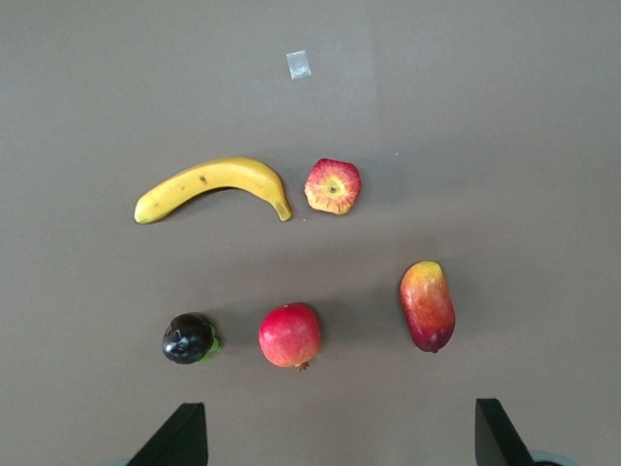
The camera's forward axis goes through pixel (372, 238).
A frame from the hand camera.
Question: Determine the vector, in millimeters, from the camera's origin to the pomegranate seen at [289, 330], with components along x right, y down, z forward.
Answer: -102, 113, 561

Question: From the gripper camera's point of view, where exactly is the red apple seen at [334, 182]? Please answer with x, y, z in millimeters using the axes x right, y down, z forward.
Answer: -44, -63, 524

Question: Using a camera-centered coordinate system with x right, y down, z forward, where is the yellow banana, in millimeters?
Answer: -154, -76, 540

